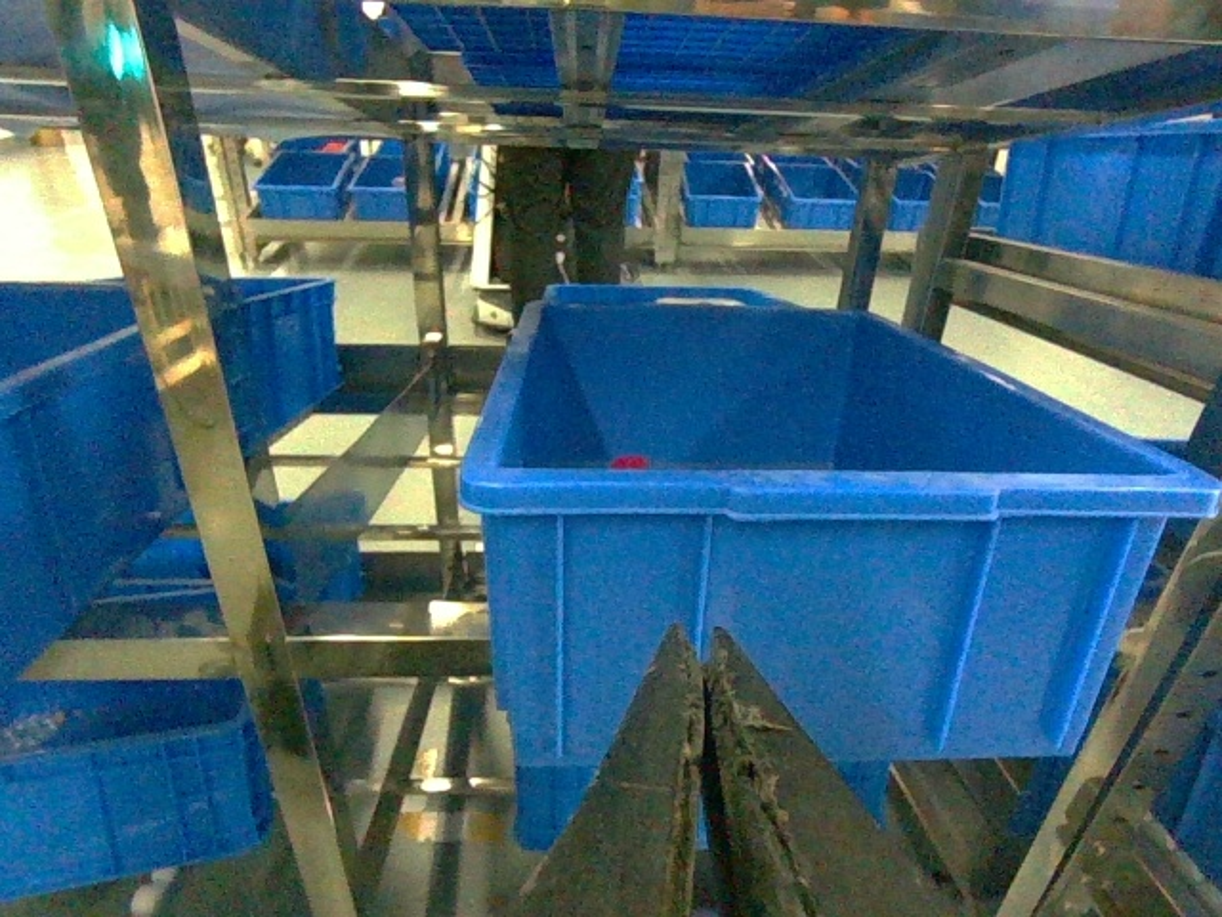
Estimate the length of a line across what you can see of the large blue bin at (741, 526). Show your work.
Real span ≈ 31.8 cm
Edge pixels: (484, 526), (1161, 526)
Apparent span = 1161 − 484 = 677 px
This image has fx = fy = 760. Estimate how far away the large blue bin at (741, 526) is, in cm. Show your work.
Depth = focal length × real span ÷ apparent span = 760 × 31.8 ÷ 677 = 35.7 cm
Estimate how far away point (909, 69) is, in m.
0.533
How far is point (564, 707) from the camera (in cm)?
38.0
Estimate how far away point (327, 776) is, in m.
0.613
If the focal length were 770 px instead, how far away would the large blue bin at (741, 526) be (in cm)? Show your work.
Depth = focal length × real span ÷ apparent span = 770 × 31.8 ÷ 677 = 36.2 cm
